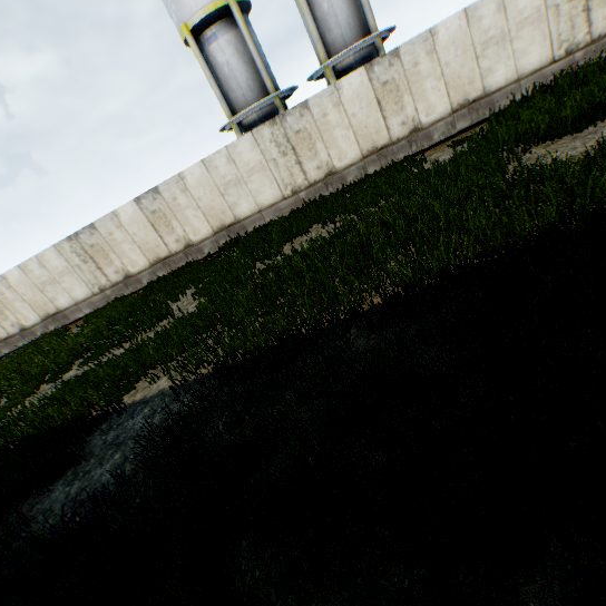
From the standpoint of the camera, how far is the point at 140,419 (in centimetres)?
619

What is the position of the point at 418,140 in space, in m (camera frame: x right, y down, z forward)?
(4.60, -6.48, 14.33)

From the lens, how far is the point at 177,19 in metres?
18.3

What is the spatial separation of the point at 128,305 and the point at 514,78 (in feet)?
56.9

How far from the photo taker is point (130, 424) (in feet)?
20.3

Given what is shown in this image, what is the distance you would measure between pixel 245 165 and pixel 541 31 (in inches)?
460

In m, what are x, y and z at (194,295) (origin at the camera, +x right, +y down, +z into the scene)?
(-3.67, -0.25, 12.09)

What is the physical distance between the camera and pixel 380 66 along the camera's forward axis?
13351mm

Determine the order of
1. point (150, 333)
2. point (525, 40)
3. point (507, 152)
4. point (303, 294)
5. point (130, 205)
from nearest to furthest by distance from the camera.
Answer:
point (303, 294), point (507, 152), point (150, 333), point (525, 40), point (130, 205)

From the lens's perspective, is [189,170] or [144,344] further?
[189,170]

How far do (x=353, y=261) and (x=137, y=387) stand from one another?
5.22m

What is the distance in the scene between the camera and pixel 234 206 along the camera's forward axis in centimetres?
1595

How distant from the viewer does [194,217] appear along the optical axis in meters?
16.3

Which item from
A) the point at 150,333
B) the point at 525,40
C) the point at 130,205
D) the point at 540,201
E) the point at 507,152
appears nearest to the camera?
the point at 540,201

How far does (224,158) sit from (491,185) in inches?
446

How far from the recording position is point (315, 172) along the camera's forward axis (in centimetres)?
1512

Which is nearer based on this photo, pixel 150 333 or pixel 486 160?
pixel 486 160

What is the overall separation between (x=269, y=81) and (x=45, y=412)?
1826 cm

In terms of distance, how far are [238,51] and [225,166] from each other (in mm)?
7970

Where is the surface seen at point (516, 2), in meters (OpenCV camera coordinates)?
(7.28, -10.26, 12.33)

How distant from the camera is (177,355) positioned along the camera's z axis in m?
7.79

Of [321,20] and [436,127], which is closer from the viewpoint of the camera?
[436,127]

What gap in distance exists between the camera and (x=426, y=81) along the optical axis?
13473mm
